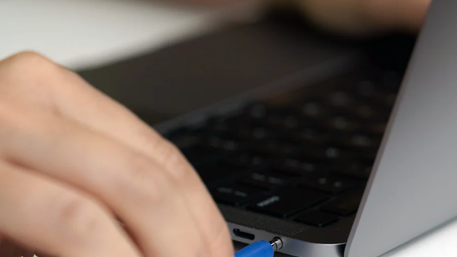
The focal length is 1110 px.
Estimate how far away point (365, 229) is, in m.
0.387
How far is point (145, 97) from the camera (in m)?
0.588
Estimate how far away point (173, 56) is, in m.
0.662
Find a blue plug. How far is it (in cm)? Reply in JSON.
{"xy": [256, 255], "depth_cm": 39.5}
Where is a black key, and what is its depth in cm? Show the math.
Pixel: (287, 202)
Opposite edges: (248, 208), (327, 196)
Apparent span = sqrt((327 - 248)**2 + (208 - 196)**2) = 80 px
Real span ~ 3.2 cm
Depth = focal length * real span / apparent span = 1110 * 3.2 / 80 = 44.4 cm
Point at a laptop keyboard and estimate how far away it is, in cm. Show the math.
Pixel: (296, 149)
Opposite edges: (200, 175), (386, 123)
Apparent span = sqrt((386 - 200)**2 + (175 - 123)**2) = 193 px
Real span ~ 9.0 cm
Depth = focal length * real span / apparent span = 1110 * 9.0 / 193 = 51.8 cm
